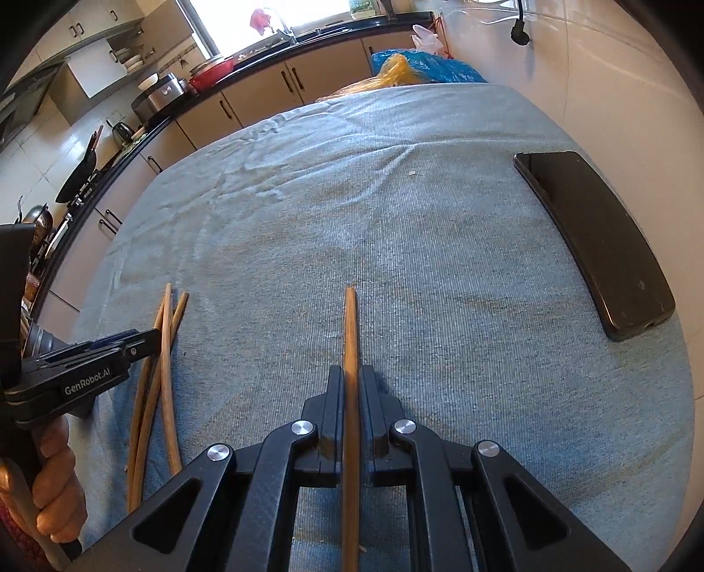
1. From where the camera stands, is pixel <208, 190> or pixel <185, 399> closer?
pixel <185, 399>
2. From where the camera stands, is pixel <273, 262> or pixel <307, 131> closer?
pixel <273, 262>
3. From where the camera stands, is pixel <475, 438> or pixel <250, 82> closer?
pixel <475, 438>
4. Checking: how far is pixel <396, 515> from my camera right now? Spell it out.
nine centimetres
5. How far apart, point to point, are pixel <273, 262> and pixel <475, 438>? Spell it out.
sixteen centimetres
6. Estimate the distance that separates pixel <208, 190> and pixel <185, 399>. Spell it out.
twenty-five centimetres
